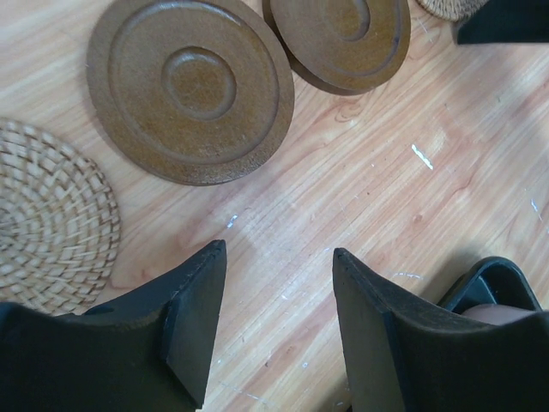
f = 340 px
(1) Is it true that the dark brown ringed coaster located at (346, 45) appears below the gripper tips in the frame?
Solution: No.
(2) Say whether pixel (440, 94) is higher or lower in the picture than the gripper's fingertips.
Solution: Higher.
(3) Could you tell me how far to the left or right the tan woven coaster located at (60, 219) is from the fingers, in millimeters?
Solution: 104 mm to the left.
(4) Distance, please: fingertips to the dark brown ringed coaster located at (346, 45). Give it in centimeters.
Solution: 15.1 cm.
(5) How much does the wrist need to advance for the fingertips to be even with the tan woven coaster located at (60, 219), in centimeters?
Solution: 1.3 cm.
